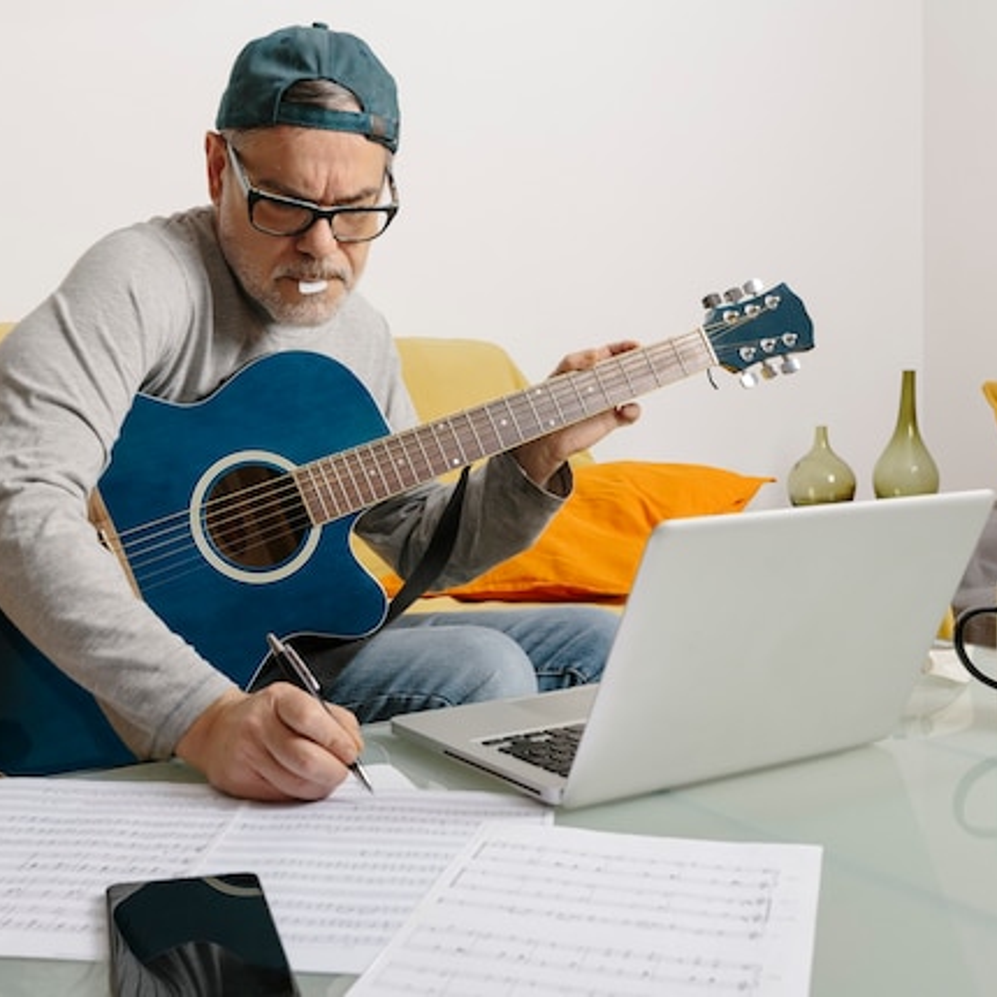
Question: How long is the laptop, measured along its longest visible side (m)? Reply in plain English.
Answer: Around 0.43 m, longest side.

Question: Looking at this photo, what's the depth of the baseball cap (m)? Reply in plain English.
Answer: Looks like 2.09 m.

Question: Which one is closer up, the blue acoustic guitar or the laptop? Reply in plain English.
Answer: The laptop is nearer the lens.

